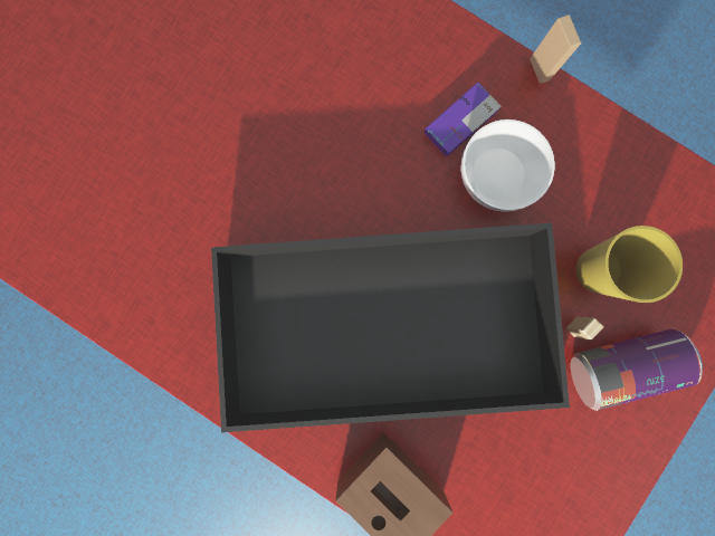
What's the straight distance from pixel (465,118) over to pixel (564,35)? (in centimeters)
13.7
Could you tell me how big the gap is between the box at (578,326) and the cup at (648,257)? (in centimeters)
2.9
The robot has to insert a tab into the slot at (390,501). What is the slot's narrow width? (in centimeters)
1.5
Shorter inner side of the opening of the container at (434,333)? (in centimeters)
18.8
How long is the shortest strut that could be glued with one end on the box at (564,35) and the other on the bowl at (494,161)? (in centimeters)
7.5
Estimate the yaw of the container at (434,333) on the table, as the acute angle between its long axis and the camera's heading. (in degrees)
89
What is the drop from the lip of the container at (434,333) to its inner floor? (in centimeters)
6.4
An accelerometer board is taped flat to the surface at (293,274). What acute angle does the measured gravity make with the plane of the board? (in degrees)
90
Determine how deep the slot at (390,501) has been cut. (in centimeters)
2.6
